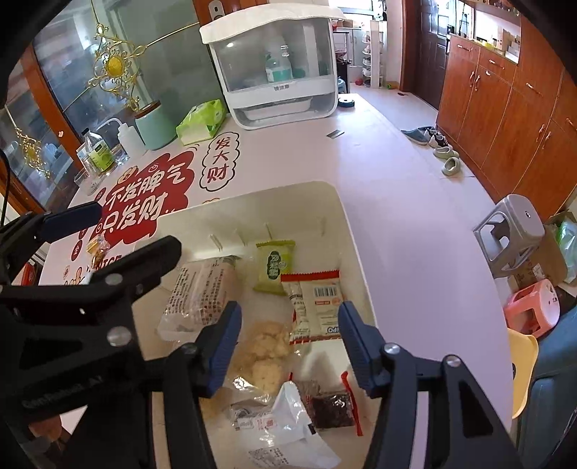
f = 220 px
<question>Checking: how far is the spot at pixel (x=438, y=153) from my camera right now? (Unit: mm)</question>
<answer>1340mm</answer>
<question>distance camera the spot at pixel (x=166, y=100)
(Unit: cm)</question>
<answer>50.4cm</answer>
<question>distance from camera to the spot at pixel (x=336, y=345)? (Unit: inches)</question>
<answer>8.5in</answer>
